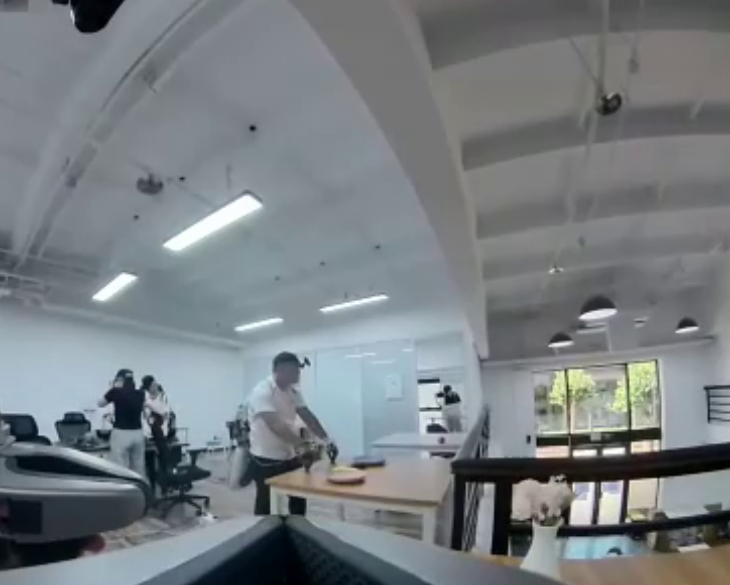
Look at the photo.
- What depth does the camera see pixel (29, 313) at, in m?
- 3.139 metres.
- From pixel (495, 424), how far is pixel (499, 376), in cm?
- It's about 120.8 centimetres.
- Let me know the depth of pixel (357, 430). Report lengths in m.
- The depth is 5.716 metres.
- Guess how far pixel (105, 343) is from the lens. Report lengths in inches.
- The camera is 168.0 inches from pixel (105, 343).
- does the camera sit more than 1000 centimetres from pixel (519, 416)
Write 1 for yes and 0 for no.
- 0
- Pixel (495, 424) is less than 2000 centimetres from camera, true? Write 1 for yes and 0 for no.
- 1
